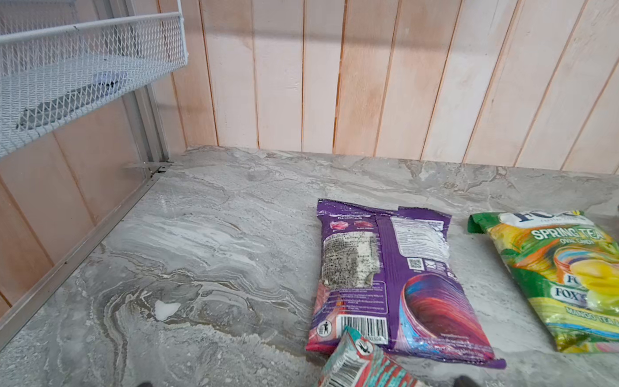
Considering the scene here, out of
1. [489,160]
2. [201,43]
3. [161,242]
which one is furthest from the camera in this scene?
[489,160]

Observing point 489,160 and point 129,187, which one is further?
point 489,160

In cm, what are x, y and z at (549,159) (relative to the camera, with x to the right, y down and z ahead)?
(35.6, -4.6, 45.5)

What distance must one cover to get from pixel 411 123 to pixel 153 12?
371mm

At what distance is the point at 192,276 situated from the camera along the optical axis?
0.868 feet

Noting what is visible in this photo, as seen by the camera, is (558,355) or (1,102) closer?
(1,102)

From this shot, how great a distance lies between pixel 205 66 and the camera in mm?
424

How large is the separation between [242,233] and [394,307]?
6.83 inches

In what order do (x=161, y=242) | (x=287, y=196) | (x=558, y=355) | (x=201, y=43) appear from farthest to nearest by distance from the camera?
1. (x=201, y=43)
2. (x=287, y=196)
3. (x=161, y=242)
4. (x=558, y=355)

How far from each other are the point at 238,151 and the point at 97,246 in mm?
235

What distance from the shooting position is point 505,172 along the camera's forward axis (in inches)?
17.62

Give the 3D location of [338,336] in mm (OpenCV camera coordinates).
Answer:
(20, 95, 202)

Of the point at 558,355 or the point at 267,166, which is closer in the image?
the point at 558,355

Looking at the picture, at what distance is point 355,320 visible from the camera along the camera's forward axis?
20.8cm

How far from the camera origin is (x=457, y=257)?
301mm

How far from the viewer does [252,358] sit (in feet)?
0.67

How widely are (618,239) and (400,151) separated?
0.874 feet

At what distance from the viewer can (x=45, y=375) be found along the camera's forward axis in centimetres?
18.9

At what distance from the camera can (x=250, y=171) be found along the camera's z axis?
42.6cm

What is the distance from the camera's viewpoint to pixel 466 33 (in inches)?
15.50

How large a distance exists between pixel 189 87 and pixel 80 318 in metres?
0.32

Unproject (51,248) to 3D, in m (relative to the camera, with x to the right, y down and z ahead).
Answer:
(-0.254, 0.050, 0.283)

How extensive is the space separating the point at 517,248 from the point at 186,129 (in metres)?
0.45
